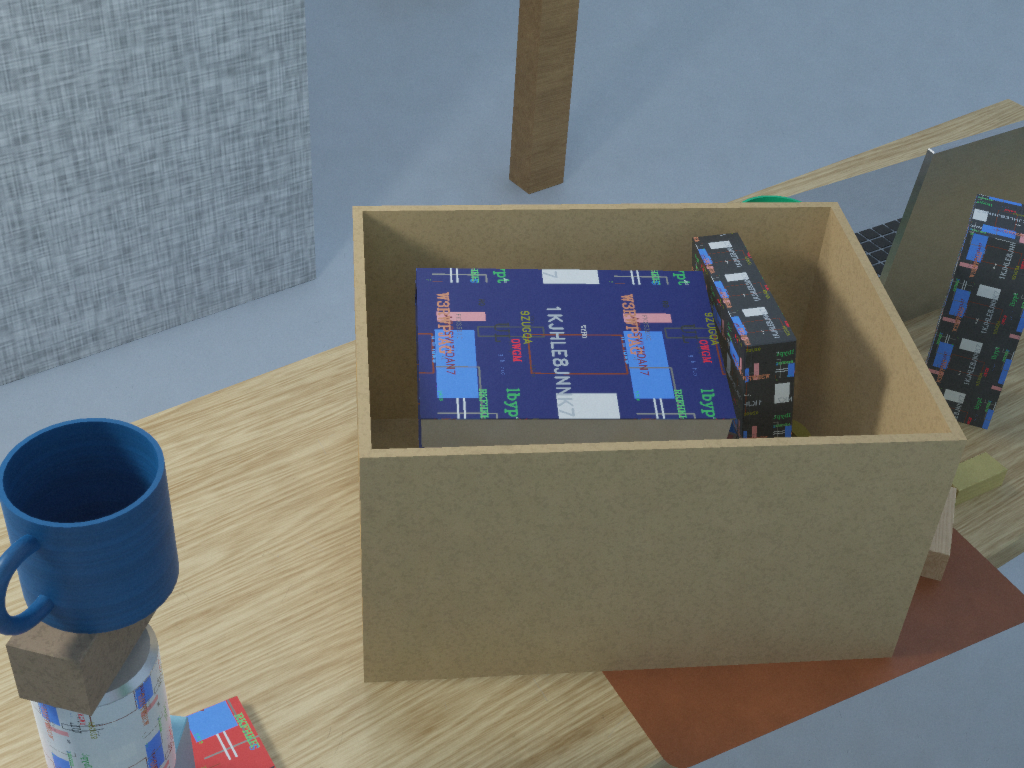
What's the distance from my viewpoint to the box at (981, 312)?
119.9 cm.

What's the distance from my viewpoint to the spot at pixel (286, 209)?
249.9 cm.

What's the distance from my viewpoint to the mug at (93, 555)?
69.3 cm.

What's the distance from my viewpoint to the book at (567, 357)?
99.6 cm.

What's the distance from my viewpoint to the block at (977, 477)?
118.3 cm.

